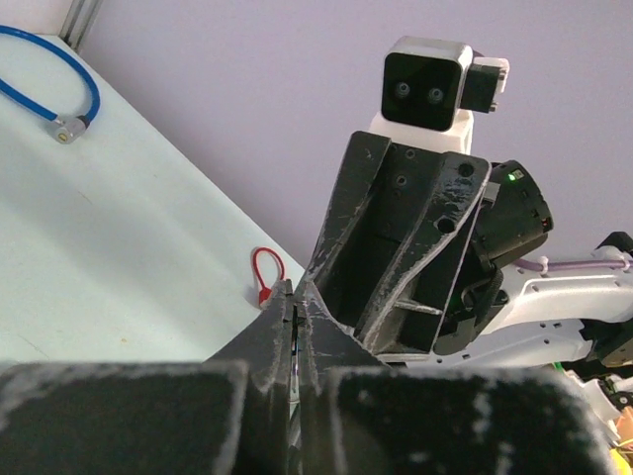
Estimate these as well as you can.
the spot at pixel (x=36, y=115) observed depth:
57.6 centimeters.
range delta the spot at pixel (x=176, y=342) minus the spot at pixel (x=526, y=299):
13.2 centimeters.
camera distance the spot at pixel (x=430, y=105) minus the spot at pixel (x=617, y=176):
-42.2 centimeters.
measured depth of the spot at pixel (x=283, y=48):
70.3 centimeters.
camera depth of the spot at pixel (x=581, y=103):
62.7 centimeters.
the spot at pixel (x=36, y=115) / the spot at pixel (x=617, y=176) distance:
85.3 centimeters.
